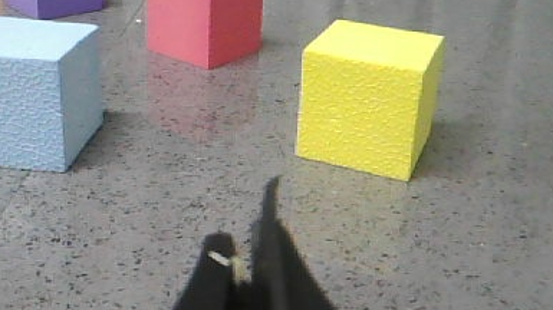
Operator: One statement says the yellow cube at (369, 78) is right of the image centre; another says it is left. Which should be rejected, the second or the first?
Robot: the second
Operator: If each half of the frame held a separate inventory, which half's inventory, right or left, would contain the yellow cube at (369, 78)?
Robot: right
